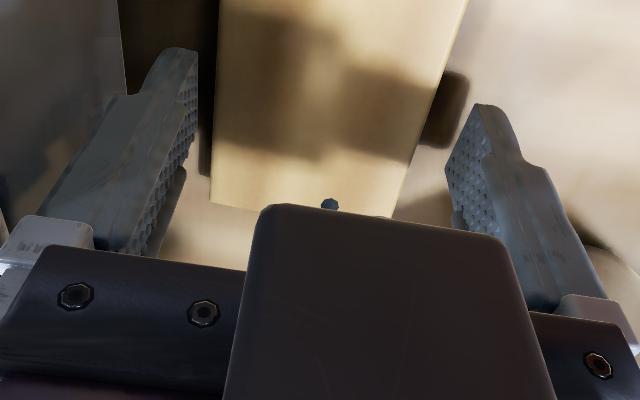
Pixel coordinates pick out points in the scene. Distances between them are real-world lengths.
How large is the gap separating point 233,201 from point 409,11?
92 millimetres

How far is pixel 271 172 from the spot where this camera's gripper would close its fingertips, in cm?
3.2

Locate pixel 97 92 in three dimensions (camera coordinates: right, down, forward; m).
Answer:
(-0.063, -0.031, 0.136)

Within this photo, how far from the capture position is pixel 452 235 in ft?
0.189

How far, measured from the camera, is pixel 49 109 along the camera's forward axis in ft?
0.373

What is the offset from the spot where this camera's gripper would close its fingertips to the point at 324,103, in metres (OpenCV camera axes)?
(-0.002, -0.003, -0.001)

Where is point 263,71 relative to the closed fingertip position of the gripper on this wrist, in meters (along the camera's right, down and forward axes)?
(-0.022, -0.012, -0.006)

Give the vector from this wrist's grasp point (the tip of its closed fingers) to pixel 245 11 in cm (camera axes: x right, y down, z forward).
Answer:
(-2.6, -2.7, -1.7)

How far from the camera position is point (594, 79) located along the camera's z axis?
0.157m

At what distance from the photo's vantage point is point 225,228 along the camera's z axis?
0.210 meters

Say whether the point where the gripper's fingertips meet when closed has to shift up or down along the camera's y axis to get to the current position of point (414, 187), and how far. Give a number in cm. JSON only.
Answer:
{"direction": "down", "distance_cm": 2.3}

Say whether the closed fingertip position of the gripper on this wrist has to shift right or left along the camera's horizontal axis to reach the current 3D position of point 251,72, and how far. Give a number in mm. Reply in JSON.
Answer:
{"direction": "left", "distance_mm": 25}

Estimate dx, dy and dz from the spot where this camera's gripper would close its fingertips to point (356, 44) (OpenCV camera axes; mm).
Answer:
(7, -18, -14)

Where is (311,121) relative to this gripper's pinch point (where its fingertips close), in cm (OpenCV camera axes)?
(-0.7, 0.2, 0.3)

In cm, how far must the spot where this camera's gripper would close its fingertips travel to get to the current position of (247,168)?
3.8

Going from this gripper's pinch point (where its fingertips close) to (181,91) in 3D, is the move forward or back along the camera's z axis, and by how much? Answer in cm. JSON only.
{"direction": "back", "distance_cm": 2.8}

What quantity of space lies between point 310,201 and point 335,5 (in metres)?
0.071

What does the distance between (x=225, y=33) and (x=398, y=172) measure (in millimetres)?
73

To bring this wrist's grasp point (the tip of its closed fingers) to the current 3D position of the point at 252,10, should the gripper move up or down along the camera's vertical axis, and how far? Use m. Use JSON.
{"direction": "up", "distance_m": 0.027}

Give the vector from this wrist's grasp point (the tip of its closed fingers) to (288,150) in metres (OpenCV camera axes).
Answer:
(-0.015, 0.011, 0.010)
